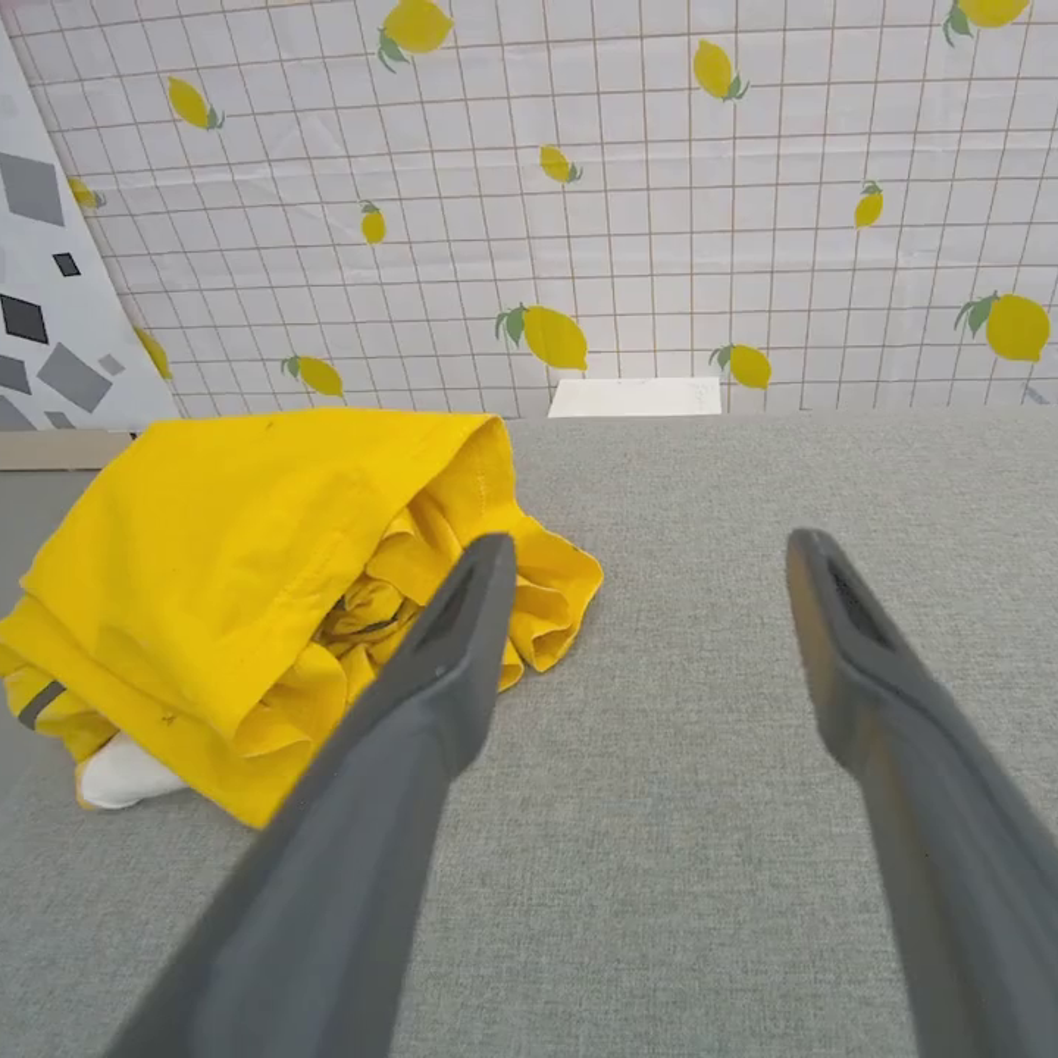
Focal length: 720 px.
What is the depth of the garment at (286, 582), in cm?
26.1
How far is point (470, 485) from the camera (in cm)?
28.4
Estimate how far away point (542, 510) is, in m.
0.388
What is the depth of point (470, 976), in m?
0.208
